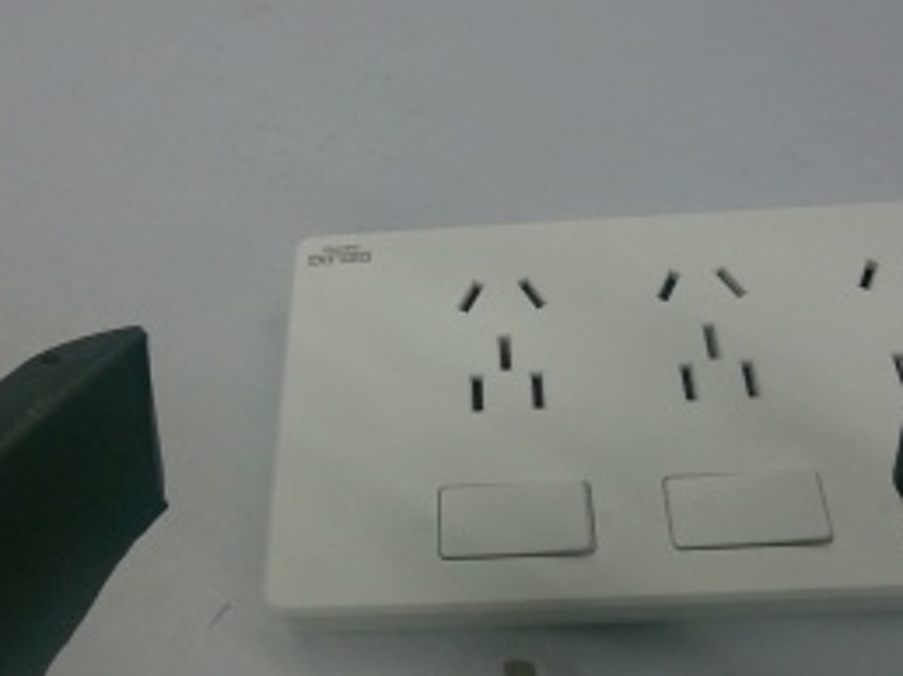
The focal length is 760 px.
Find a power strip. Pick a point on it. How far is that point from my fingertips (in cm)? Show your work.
Where the fingertips would meet: at (513, 348), depth ≈ 11.2 cm
Power strip: at (593, 401), depth ≈ 15.9 cm
Forward = object depth - fingertip depth = 15.9 - 11.2 = 4.7 cm
Right of the fingertips ≈ 2.0 cm
Down from the fingertips ≈ 1.4 cm
Total distance = √(forward² + right² + down²) = √(4.7² + 2.0² + 1.4²) = 5.3 cm
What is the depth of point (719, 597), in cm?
13.9
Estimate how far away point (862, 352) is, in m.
0.160
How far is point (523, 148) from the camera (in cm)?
22.5
